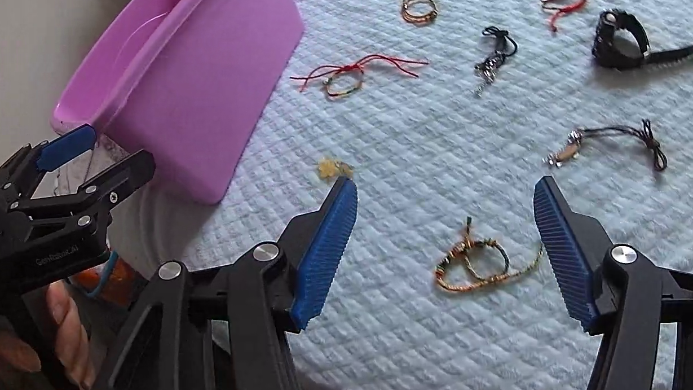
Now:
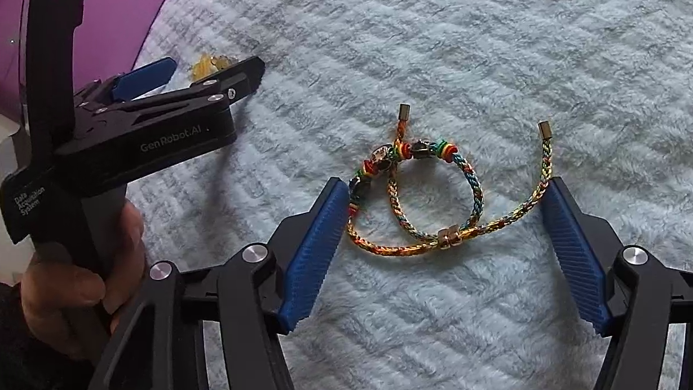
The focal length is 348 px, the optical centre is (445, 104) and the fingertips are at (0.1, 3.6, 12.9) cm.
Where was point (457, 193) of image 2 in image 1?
[491, 263]
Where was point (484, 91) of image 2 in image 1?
[506, 217]
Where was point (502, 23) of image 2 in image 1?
[520, 180]
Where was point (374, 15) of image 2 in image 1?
[451, 164]
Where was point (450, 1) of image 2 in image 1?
[495, 162]
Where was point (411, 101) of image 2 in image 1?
[472, 217]
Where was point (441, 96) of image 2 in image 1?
[486, 217]
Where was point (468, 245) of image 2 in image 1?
[500, 284]
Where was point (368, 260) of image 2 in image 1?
[443, 291]
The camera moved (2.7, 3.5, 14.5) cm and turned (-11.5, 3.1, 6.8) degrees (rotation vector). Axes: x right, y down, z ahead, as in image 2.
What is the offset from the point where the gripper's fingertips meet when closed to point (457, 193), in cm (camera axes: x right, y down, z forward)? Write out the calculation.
In image 1: (491, 263)
Lens distortion: too large to triangulate
Estimated depth ~ 12.1 cm
Right of the camera = (x - centre x) * depth / focal length = (457 - 445) * 12.1 / 348 = 0.4 cm
Down from the camera = (y - centre y) * depth / focal length = (193 - 104) * 12.1 / 348 = 3.1 cm
From the fingertips = (right, down, depth) - fingertips = (0.4, 3.1, 12.1) - (0.1, 3.6, 12.9) = (0.3, -0.5, -0.8) cm
If I closed now, would that point be between the fingertips? yes
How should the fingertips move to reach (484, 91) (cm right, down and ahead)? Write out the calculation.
In image 1: (506, 217)
Lens distortion: too large to triangulate
Estimated depth ~ 13.6 cm
Right of the camera = (x - centre x) * depth / focal length = (484 - 445) * 13.6 / 348 = 1.5 cm
Down from the camera = (y - centre y) * depth / focal length = (91 - 104) * 13.6 / 348 = -0.5 cm
From the fingertips = (right, down, depth) - fingertips = (1.5, -0.5, 13.6) - (0.1, 3.6, 12.9) = (1.4, -4.1, 0.7) cm
If I closed now, would that point be between the fingertips? no
